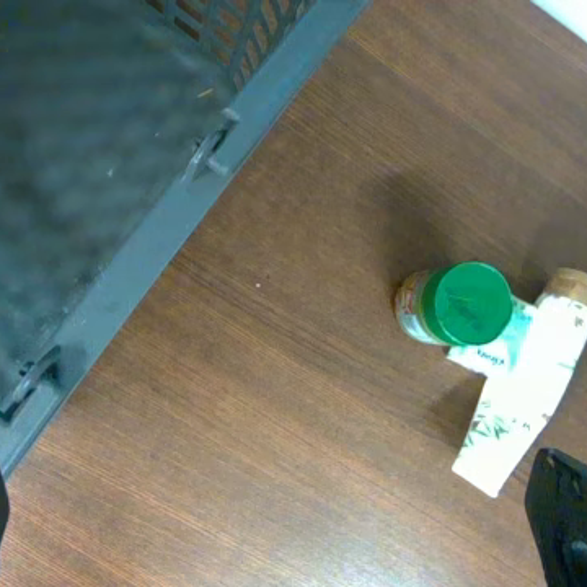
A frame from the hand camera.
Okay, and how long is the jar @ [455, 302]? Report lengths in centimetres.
about 9.5 cm

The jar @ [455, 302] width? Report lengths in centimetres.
about 6.0 cm

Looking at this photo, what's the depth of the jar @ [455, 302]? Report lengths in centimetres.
about 40.6 cm

